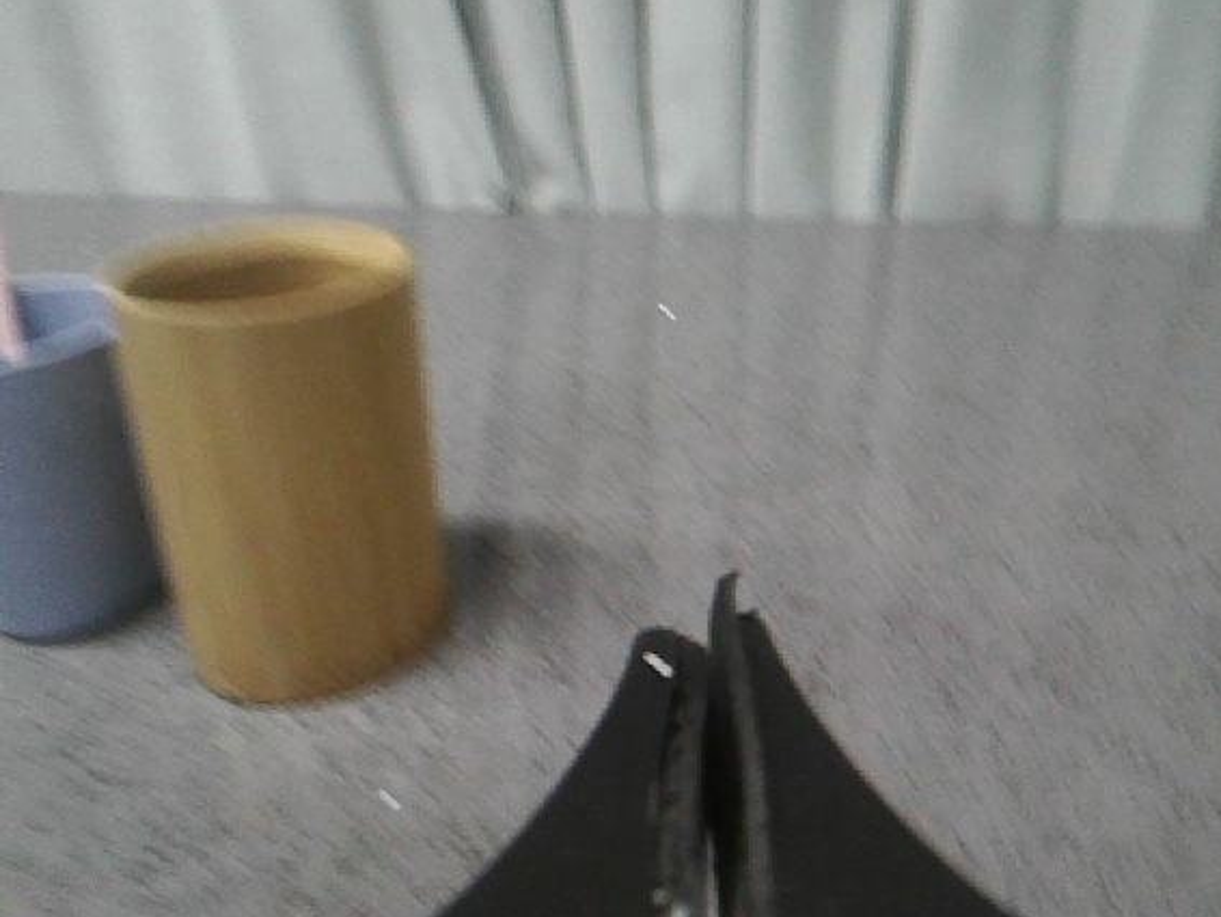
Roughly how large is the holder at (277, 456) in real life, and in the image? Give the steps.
True size ≈ 14.7 cm
Edges: (256, 224), (305, 700)
Apparent size = √((305 − 256)² + (700 − 224)²) = 479 px
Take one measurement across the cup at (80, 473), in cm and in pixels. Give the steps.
True size ≈ 12.0 cm
Edges: (80, 275), (80, 637)
Apparent size = 637 − 275 = 362 px
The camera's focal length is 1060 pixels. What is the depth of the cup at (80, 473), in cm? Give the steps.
Depth = focal length × true size / apparent size = 1060 × 12.0 / 362 = 35.1 cm
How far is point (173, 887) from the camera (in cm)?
26.5
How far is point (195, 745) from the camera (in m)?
0.308
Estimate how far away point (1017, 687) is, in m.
0.325
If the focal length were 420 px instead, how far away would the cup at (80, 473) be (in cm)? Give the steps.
Depth = focal length × true size / apparent size = 420 × 12.0 / 362 = 13.9 cm
